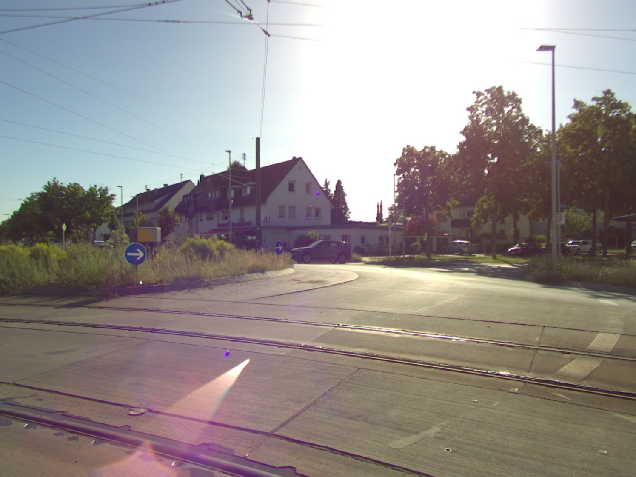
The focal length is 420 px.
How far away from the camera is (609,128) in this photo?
115 ft

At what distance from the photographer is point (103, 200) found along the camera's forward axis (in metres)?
63.5

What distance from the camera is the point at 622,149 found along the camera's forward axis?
33898 mm

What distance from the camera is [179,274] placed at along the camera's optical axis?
11.7 m

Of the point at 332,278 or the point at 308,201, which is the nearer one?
the point at 332,278

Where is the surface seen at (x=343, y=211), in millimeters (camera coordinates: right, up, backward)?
(4136, 4351, -71294)

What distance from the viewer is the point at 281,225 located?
44936 mm

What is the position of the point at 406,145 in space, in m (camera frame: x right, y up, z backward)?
(9.05, 9.30, -44.43)

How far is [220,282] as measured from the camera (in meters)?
12.0

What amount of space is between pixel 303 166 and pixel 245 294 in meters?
39.9

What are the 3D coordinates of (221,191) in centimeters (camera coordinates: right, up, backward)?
(-1292, 605, -5547)

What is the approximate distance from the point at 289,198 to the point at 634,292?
124 feet

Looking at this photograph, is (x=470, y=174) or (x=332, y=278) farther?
(x=470, y=174)

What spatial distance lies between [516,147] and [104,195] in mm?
58058

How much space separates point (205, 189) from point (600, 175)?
144 ft

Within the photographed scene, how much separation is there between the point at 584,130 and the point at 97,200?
61223mm

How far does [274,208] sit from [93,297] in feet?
120

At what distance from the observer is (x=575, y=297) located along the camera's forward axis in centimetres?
1017

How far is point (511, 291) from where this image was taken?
11.0 meters

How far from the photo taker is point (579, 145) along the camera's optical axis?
39.5m

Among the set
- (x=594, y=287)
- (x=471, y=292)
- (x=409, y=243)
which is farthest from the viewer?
(x=409, y=243)

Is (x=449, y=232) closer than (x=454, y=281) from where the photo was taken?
No

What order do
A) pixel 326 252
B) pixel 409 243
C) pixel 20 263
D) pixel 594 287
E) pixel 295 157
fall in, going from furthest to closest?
pixel 409 243 → pixel 295 157 → pixel 326 252 → pixel 594 287 → pixel 20 263
